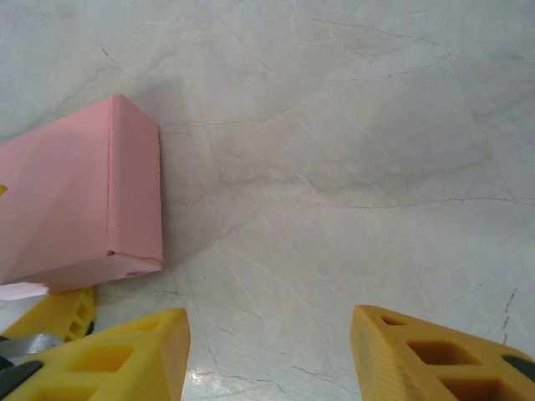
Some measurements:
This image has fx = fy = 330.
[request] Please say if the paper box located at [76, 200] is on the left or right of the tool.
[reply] left
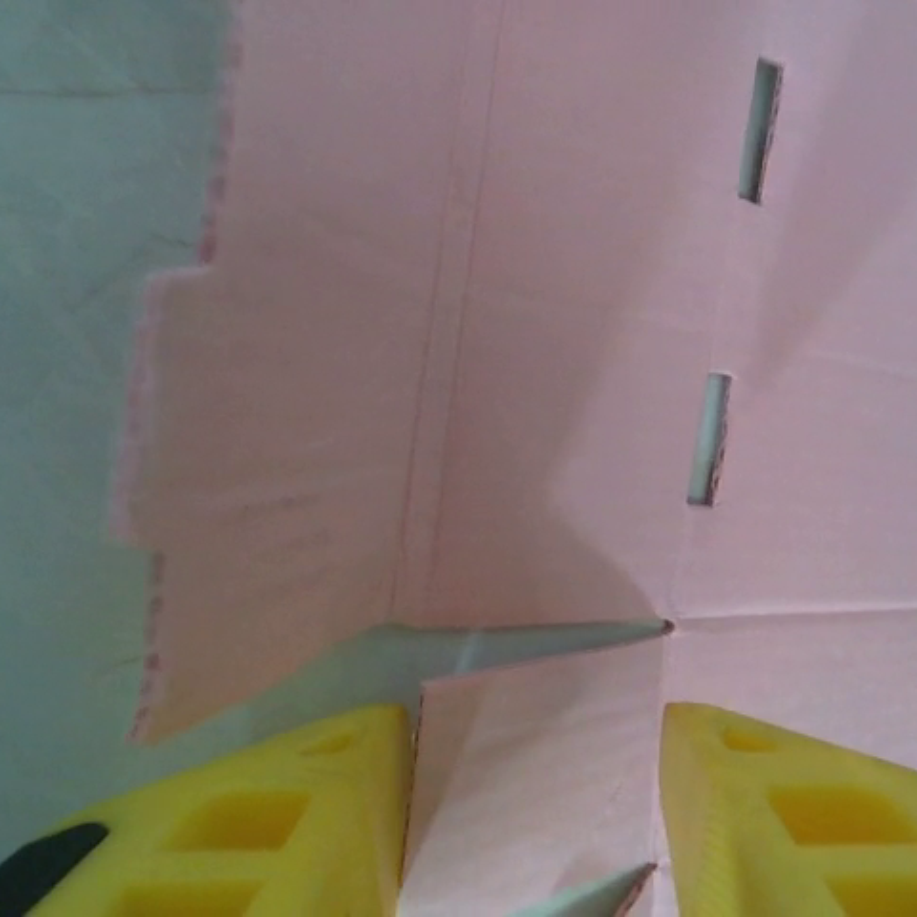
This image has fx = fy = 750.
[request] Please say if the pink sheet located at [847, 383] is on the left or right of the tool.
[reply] right
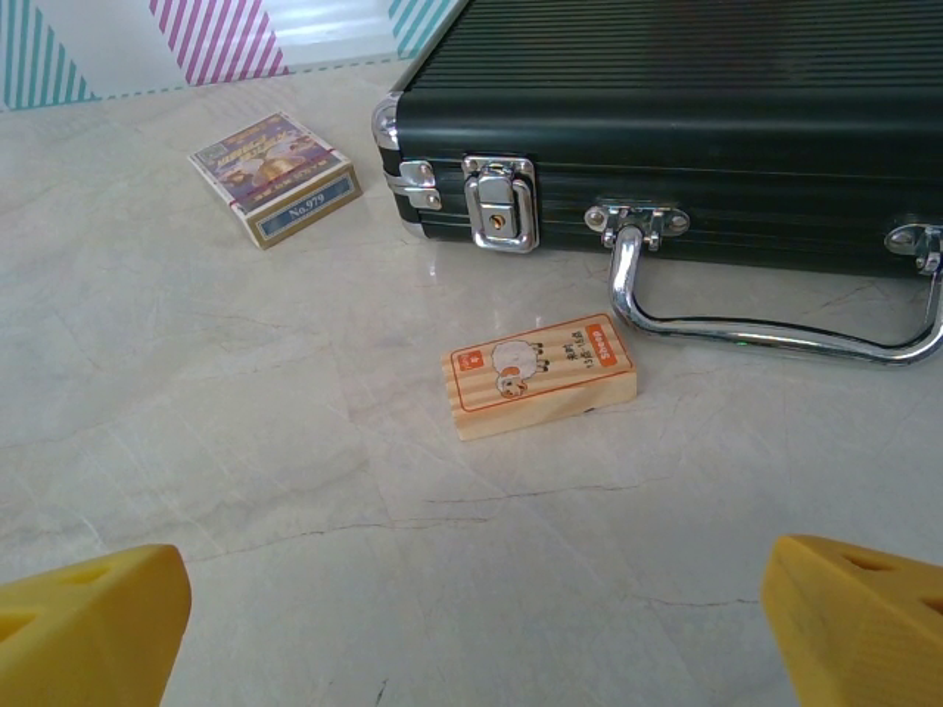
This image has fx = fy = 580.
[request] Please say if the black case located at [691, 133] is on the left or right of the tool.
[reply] right
